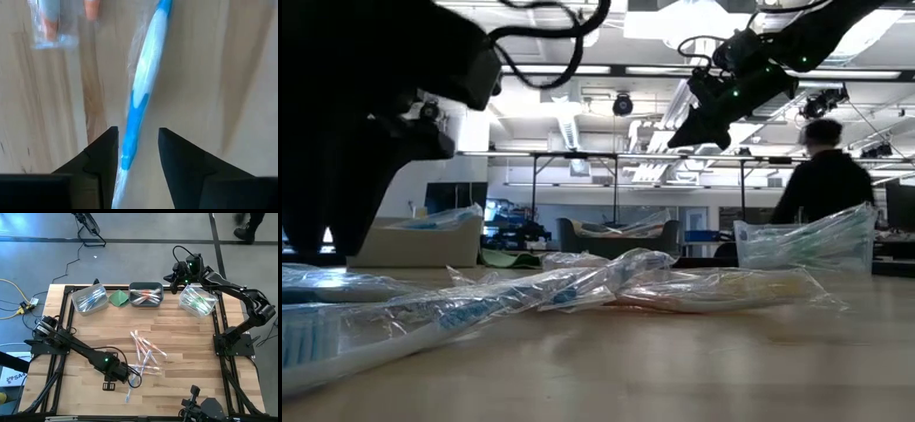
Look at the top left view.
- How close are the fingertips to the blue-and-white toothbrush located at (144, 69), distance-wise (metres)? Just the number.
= 0.044
